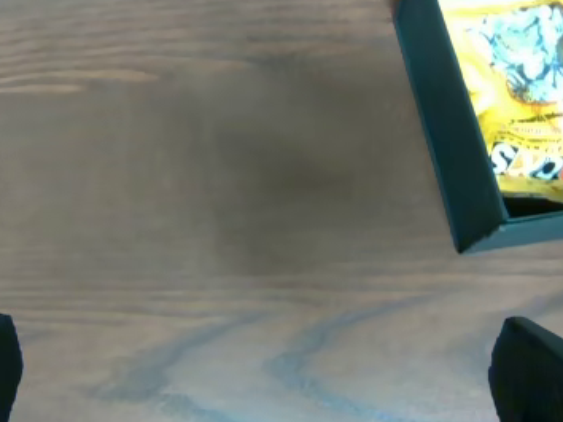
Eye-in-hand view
Question: Which way is the yellow packet at (559, 161) from the fingertips, left or right, and how far (m)? Roughly is fine.
Answer: right: 0.18

Question: How far in the gripper's pointing direction does the yellow packet at (559, 161) lie beyond the fingertips (m)? Roughly is fine.
Answer: 0.20

